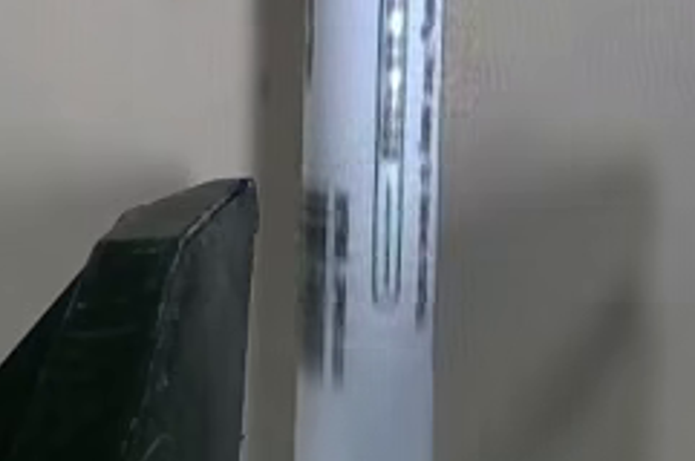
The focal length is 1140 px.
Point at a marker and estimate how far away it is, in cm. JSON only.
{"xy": [382, 157], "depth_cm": 11.8}
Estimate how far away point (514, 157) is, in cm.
12.7
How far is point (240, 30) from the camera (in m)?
0.123
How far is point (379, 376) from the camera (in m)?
0.120
